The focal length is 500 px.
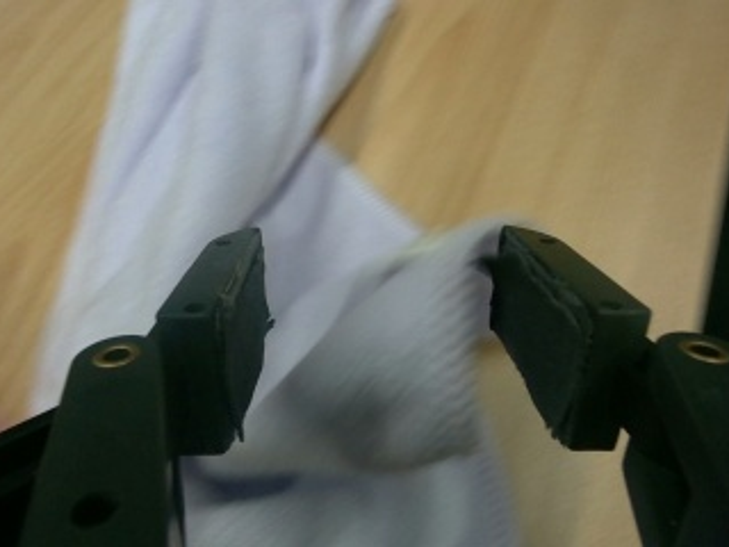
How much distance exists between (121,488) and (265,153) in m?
0.183

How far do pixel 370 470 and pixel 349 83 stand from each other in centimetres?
17.9

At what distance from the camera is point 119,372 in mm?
67

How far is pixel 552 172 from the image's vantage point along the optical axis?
0.201 m

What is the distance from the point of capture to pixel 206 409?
0.252ft

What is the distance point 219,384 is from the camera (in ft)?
0.250

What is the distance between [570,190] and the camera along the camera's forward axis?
0.643ft

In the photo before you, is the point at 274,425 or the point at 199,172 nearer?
the point at 274,425

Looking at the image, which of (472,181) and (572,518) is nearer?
(572,518)

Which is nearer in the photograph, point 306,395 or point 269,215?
point 306,395

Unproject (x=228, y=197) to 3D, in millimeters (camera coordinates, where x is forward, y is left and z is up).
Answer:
(204, 57, 32)

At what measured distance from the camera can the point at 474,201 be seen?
19.7 centimetres

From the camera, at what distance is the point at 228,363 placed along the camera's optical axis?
0.078 meters

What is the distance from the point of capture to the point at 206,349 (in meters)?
0.075

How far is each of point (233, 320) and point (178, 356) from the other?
0.40 inches

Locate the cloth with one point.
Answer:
[365,377]

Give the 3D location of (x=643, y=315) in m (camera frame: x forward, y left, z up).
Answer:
(0.073, -0.040, -0.006)
